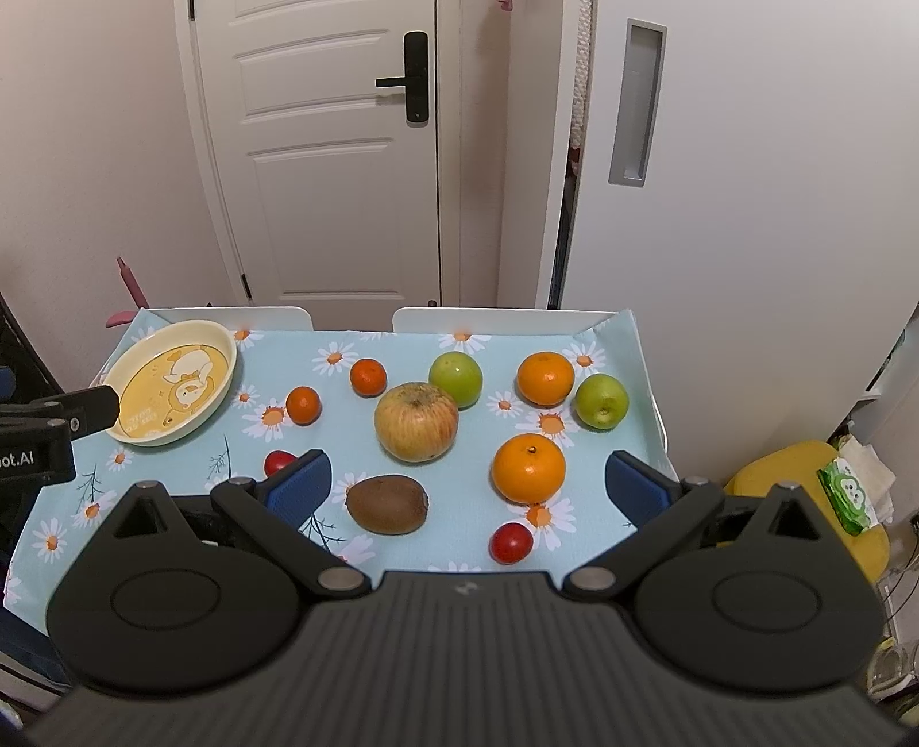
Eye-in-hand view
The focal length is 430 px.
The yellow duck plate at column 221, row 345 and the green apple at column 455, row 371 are 30.4 cm apart.
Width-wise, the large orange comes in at 6.1 cm.
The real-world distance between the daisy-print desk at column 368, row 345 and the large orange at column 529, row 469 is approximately 26.0 cm.
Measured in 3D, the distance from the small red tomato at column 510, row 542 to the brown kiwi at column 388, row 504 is 9.8 cm.
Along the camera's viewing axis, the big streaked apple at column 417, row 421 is 34.8 cm out.
